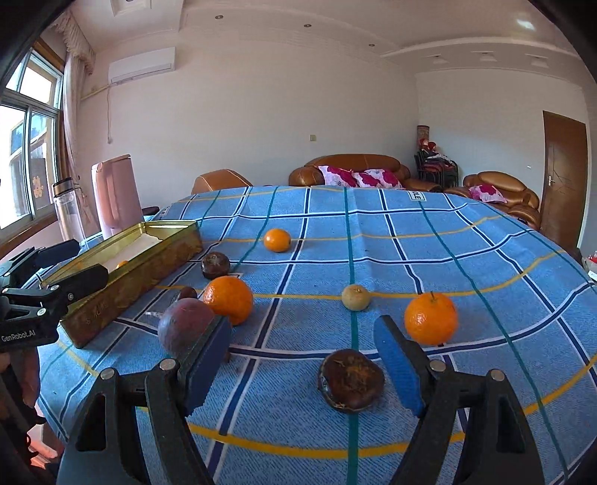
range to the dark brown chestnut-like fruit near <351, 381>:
4.5 in
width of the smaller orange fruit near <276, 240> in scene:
1.6 in
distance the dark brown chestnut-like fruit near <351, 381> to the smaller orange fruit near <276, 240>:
9.8 in
